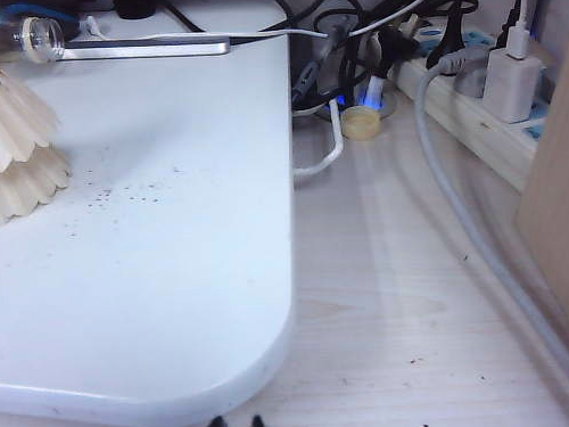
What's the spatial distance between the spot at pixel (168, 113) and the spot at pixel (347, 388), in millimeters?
210 mm.
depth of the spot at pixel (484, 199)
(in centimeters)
34.3 cm.
